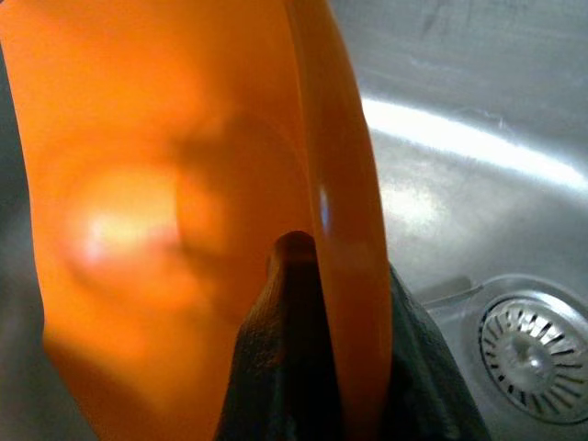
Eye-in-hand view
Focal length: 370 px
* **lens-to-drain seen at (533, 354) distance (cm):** 24.3
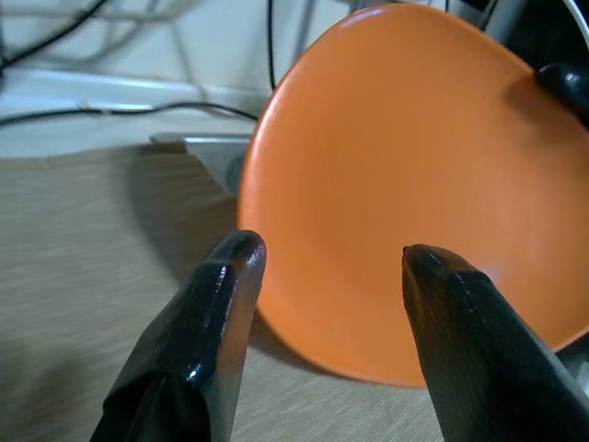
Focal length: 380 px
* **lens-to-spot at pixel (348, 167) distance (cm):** 21.2
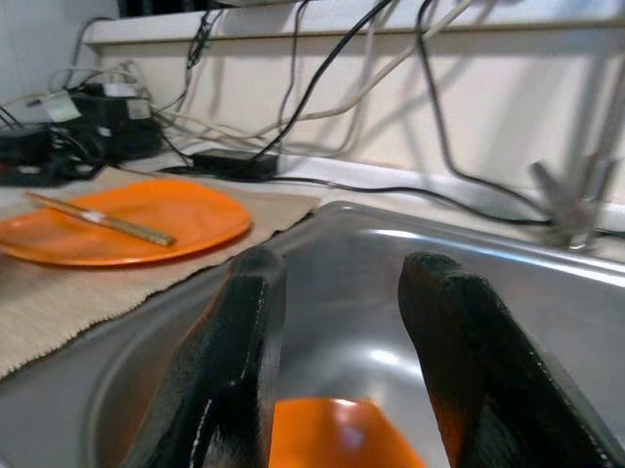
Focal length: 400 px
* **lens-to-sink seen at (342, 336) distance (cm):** 45.3
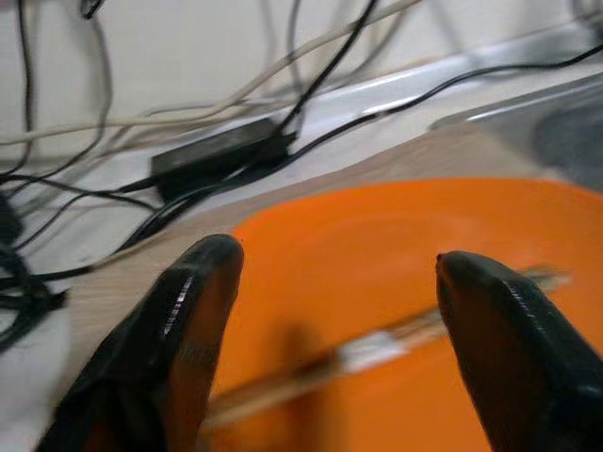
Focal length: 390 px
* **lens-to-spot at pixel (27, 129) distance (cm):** 36.7
